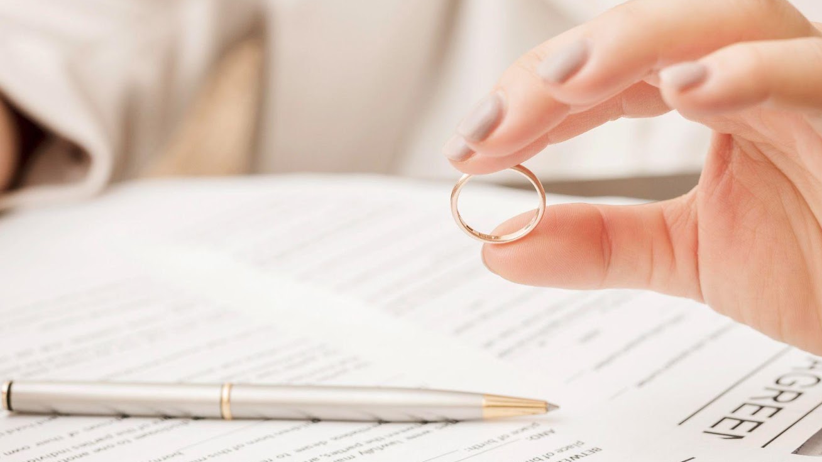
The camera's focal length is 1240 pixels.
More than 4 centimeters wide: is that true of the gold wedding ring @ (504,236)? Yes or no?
No
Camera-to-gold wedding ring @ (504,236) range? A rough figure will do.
About 27 centimeters
